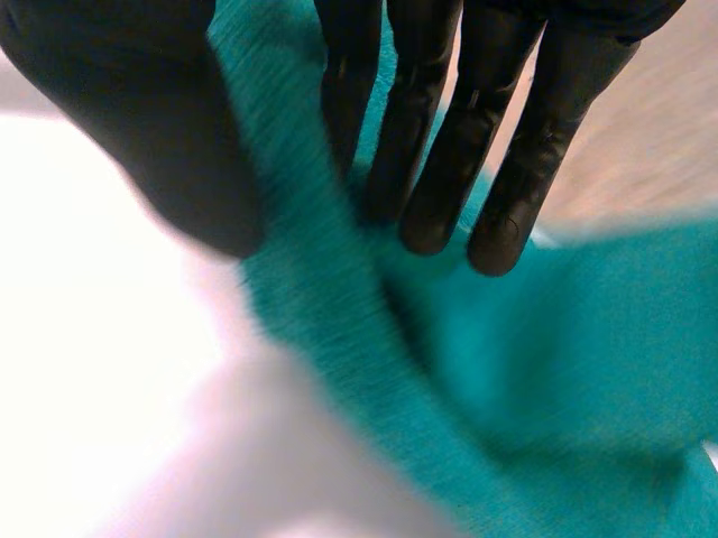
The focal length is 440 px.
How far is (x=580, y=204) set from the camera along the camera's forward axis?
0.52m

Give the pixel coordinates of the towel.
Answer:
[539, 370]
